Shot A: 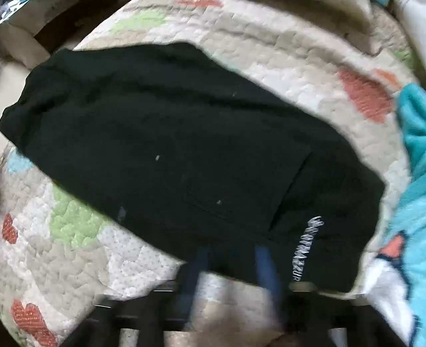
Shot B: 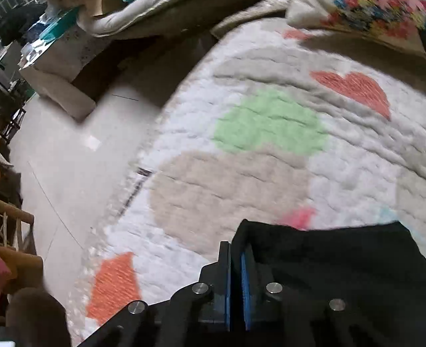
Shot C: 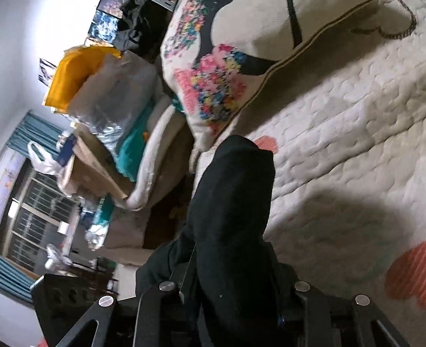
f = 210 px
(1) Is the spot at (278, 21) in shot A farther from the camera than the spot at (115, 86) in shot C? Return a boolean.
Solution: False
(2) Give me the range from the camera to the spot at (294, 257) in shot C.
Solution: 18 cm
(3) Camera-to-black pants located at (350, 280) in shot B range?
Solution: 10 cm
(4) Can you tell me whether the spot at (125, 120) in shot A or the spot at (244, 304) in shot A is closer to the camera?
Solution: The spot at (244, 304) in shot A
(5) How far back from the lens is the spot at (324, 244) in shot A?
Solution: 16 cm
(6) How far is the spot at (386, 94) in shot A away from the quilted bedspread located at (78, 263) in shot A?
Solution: 46 cm
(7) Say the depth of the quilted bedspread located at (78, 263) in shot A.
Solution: 16 cm
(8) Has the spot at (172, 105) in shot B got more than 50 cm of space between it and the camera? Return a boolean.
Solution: False
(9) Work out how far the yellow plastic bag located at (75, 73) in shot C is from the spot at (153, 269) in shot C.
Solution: 94 cm
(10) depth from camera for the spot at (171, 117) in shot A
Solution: 19 cm
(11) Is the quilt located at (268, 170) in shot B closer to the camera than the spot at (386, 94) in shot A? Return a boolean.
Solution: True
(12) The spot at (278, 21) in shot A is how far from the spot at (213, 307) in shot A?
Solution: 41 cm
